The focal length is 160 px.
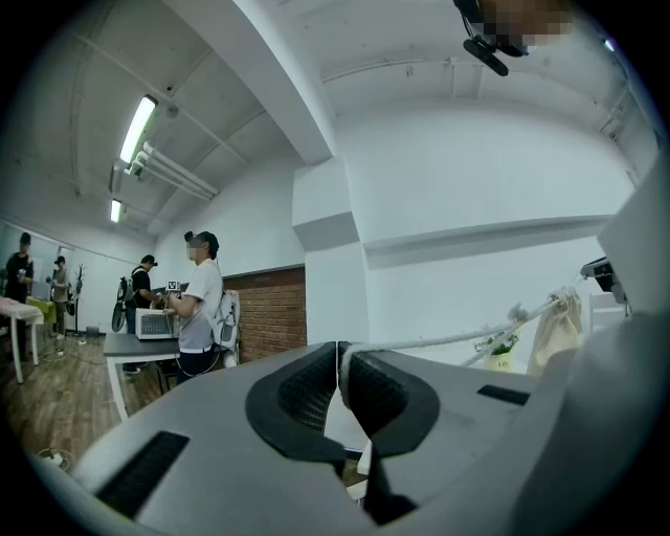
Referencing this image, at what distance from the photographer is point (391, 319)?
1019 mm

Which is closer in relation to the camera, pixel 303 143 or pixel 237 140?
pixel 303 143

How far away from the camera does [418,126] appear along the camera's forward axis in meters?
1.11

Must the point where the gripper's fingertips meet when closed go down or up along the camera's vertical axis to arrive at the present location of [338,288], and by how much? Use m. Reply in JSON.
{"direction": "down", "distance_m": 0.095}

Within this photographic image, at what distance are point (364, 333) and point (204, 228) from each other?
2610 millimetres

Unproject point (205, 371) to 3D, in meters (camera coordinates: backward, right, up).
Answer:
(-0.774, -0.878, -0.718)

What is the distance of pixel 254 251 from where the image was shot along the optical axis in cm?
144.6

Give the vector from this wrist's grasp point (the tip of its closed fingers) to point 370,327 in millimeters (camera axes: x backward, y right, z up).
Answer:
(-777, 196, -311)

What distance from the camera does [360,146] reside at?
1257 mm

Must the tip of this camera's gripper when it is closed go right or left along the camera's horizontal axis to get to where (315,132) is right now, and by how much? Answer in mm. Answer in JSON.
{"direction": "left", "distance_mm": 140}

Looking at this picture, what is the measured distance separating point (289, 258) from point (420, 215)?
103.5 cm

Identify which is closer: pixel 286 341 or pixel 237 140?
pixel 286 341

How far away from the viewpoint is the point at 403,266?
1.07 meters

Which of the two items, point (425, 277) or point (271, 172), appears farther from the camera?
point (271, 172)

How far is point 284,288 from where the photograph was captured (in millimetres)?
1401

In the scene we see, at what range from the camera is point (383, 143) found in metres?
1.18

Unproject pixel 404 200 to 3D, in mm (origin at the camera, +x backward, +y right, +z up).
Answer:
(-1012, 483, 454)

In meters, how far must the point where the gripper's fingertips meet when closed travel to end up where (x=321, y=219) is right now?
0.94

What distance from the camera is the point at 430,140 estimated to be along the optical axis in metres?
1.04

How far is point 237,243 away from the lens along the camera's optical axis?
158.3 cm

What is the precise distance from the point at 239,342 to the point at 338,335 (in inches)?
50.10

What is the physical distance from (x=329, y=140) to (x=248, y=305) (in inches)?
67.05

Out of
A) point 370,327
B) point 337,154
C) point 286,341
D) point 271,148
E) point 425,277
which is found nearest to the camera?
point 370,327

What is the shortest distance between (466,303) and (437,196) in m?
0.75

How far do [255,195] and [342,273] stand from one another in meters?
1.46

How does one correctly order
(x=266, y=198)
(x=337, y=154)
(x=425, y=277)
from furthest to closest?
(x=266, y=198) → (x=337, y=154) → (x=425, y=277)

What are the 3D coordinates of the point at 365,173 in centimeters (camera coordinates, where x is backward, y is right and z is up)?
(-116.8, 24.6, 74.7)
